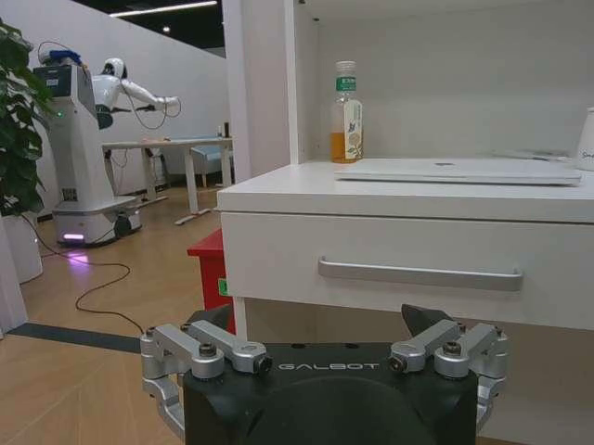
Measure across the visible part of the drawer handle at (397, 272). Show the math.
Actual size ≈ 20.4 cm
Edge pixels: (319, 267), (521, 281)
Apparent size = √((521 - 319)² + (281 - 267)²) = 202 px
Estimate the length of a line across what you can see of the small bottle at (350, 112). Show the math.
Actual size ≈ 5.8 cm
Edge pixels: (331, 112), (362, 112)
Apparent size = 362 - 331 = 31 px
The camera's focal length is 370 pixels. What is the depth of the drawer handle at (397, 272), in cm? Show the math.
Distance = focal length · actual size / apparent size = 370 · 20.4 / 202 = 37.4 cm
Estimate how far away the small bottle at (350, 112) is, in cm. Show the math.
Distance = focal length · actual size / apparent size = 370 · 5.8 / 31 = 69.2 cm
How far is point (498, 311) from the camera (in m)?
0.391
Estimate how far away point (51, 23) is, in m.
3.235
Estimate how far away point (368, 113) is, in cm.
88.1
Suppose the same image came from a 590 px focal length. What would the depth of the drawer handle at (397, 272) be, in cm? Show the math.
Distance = focal length · actual size / apparent size = 590 · 20.4 / 202 = 59.6 cm
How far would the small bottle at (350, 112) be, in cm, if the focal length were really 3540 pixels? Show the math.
Distance = focal length · actual size / apparent size = 3540 · 5.8 / 31 = 662.3 cm
